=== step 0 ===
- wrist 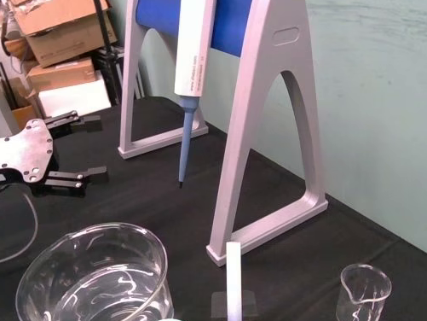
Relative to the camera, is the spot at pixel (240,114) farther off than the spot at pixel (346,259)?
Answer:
No
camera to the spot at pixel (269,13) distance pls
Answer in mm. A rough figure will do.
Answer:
260 millimeters
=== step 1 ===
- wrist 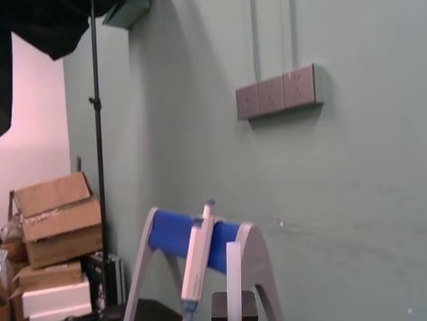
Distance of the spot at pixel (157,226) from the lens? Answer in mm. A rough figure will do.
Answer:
634 millimeters
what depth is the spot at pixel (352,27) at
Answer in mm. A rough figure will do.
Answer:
718 millimeters
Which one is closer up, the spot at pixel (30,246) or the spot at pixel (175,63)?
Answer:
The spot at pixel (175,63)
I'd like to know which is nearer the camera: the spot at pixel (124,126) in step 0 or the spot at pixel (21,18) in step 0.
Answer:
The spot at pixel (124,126) in step 0
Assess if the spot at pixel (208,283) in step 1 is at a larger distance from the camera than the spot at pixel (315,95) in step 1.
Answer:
Yes
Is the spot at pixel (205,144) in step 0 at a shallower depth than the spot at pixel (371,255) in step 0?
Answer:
No
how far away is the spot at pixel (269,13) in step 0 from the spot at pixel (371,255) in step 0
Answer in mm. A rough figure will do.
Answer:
267 millimeters
